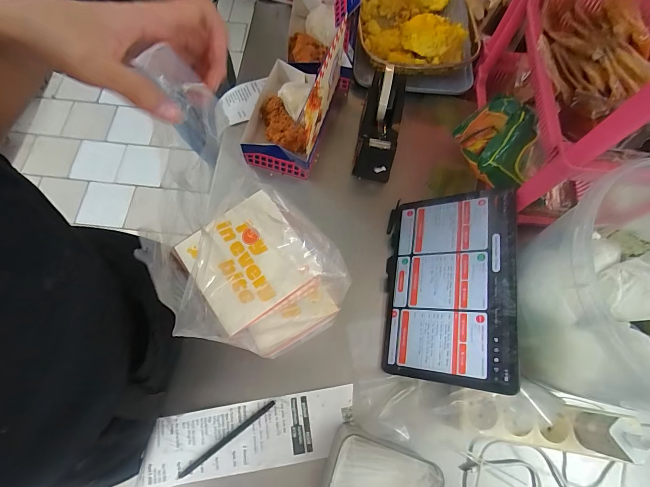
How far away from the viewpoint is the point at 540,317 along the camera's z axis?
397 millimetres

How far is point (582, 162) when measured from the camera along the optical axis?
349 millimetres

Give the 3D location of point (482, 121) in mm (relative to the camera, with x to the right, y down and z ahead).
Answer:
(249, -193, 531)

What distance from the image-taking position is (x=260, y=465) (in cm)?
41.3

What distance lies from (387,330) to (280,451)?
20.6 centimetres

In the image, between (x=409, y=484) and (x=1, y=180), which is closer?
(x=1, y=180)

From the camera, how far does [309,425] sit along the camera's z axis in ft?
1.406

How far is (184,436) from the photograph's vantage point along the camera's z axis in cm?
41.3

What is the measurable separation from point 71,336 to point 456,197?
46.1cm

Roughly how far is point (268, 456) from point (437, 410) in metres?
0.218

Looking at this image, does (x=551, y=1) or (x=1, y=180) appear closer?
(x=1, y=180)

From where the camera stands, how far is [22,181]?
22.4 centimetres

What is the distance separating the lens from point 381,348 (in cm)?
46.1

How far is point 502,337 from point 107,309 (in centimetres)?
39.9

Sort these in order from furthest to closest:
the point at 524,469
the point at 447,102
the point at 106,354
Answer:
the point at 447,102
the point at 524,469
the point at 106,354

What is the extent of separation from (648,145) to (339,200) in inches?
16.81

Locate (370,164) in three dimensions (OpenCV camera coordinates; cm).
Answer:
(7.0, -12.3, 51.9)

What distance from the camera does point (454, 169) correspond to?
0.563 meters

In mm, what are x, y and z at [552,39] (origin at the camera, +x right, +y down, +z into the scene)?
(294, -264, 433)

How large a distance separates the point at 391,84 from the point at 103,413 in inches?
20.98

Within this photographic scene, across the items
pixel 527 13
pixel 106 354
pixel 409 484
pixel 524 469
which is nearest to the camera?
pixel 106 354

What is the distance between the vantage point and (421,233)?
0.491 m

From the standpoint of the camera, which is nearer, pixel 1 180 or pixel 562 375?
pixel 1 180
